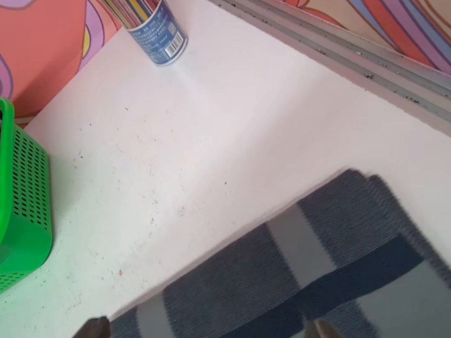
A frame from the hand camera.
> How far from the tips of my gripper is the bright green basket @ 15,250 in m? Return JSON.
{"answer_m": 0.337}
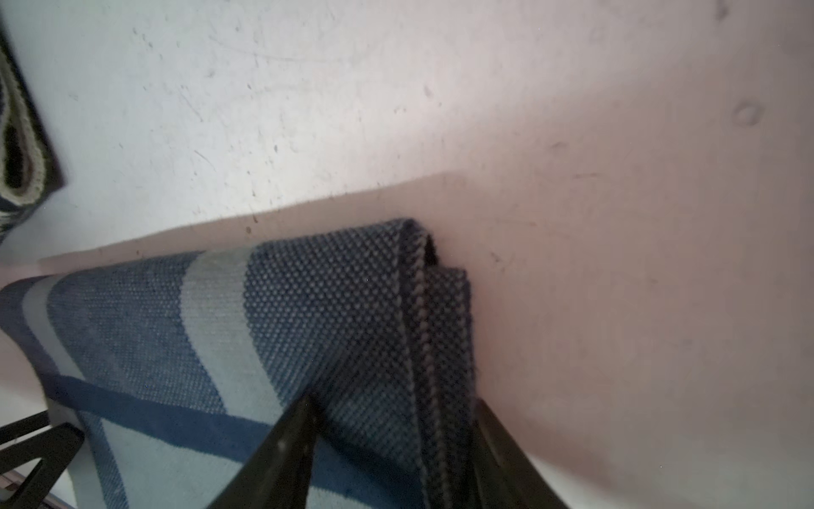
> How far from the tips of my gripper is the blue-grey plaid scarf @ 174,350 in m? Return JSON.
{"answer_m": 0.093}
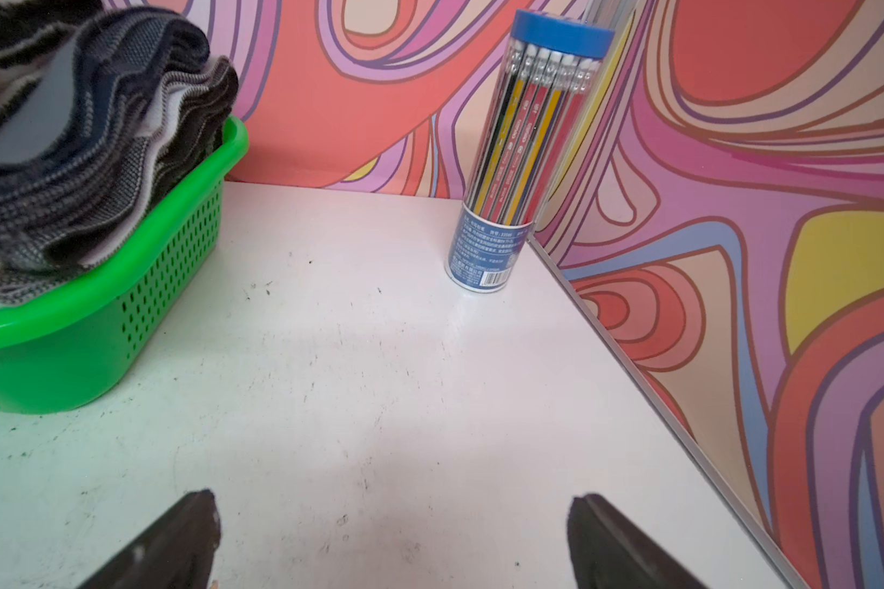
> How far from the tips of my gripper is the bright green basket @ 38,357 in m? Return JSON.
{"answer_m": 0.179}
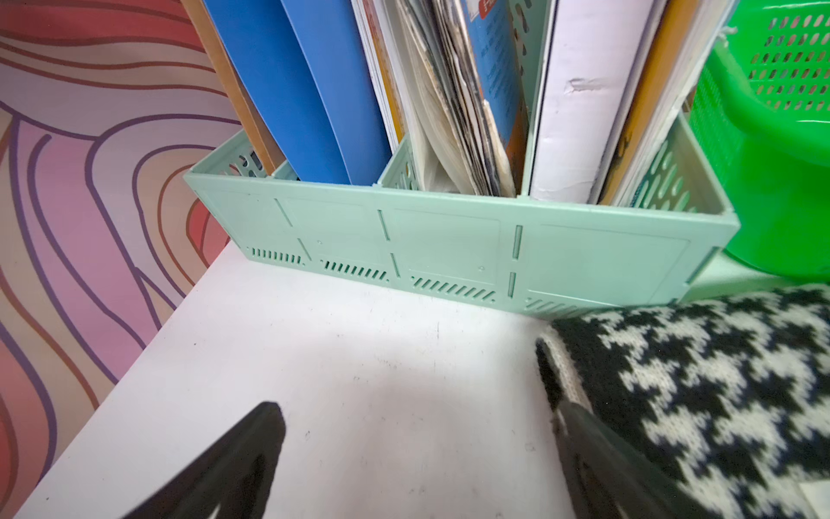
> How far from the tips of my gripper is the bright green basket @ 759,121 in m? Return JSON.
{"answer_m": 0.212}
